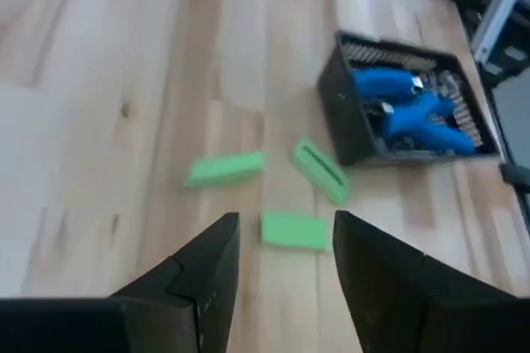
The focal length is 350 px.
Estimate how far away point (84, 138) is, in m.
0.214
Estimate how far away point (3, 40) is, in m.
0.215
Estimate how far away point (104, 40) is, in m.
0.246
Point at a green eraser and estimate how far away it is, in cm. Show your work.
Pixel: (229, 170)
Edge pixels: (188, 175), (264, 164)
Span in the image = sqrt((264 - 188)^2 + (175 - 164)^2) = 77 px
Physical span ≈ 5.6 cm
Depth = focal length * physical span / span in the image = 350 * 5.6 / 77 = 25.5 cm
